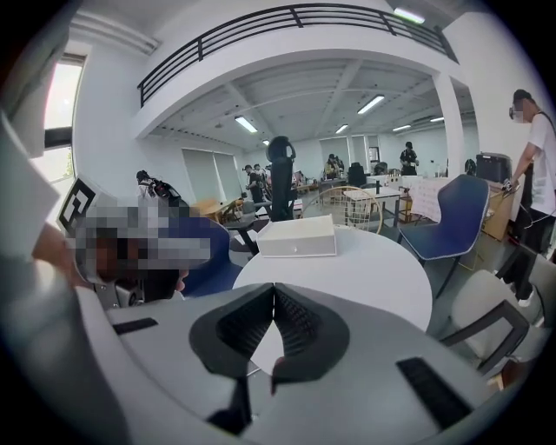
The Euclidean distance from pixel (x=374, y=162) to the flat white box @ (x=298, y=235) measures 689 centimeters.
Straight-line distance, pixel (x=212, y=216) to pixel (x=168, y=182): 128 centimeters.
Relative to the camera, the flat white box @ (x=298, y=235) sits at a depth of 38 centimeters.
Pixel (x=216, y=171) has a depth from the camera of 425 centimeters.
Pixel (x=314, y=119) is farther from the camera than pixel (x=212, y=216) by 93 centimeters.
